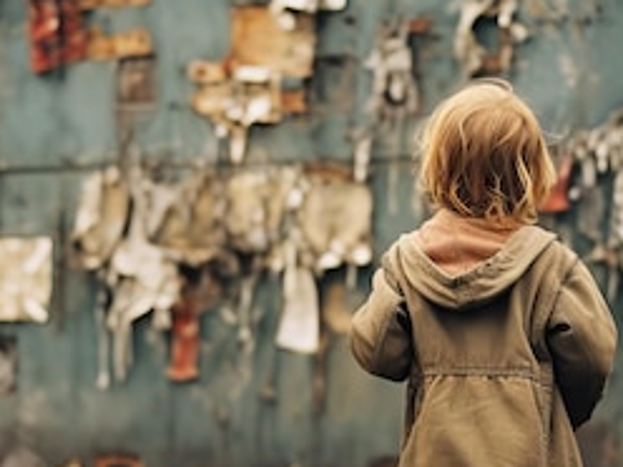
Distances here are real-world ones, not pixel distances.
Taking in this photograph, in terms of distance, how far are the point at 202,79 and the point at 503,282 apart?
715 cm

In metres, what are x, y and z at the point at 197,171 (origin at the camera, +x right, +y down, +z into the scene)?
(-0.67, -0.36, 11.76)

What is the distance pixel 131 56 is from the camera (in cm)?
1197

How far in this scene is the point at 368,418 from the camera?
11.4 m

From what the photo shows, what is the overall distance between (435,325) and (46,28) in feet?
25.2

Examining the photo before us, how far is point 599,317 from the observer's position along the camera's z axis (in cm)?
486

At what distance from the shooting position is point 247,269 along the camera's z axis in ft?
38.1

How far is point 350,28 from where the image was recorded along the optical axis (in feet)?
37.9

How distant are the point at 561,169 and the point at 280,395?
2.09m

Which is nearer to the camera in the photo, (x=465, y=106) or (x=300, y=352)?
(x=465, y=106)

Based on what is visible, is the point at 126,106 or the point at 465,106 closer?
the point at 465,106

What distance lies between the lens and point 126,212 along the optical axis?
1187 cm

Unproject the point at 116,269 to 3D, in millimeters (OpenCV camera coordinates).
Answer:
(-1157, 216, 11815)

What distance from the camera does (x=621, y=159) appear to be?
11.0 m

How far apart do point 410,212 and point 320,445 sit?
1.44 m

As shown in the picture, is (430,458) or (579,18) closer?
(430,458)

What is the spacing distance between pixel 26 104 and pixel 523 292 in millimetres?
7738

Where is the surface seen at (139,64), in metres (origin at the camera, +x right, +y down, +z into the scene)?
(-1.03, -1.02, 11.97)

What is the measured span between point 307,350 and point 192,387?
774mm

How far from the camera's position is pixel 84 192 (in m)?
12.0

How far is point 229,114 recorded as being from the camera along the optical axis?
11.7 metres
